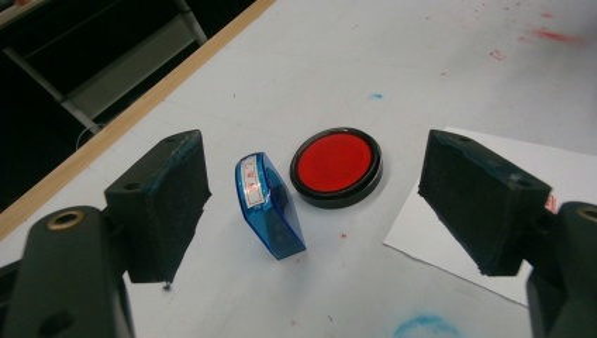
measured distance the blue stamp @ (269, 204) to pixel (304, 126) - 0.13 meters
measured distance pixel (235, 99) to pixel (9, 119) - 1.41 meters
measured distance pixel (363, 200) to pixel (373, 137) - 0.06 meters
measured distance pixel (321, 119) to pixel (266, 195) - 0.13 meters
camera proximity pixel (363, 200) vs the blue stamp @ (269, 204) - the blue stamp @ (269, 204)
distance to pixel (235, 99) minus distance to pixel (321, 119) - 0.07 meters
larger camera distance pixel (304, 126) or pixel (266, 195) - pixel (304, 126)
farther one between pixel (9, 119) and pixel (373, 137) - pixel (9, 119)
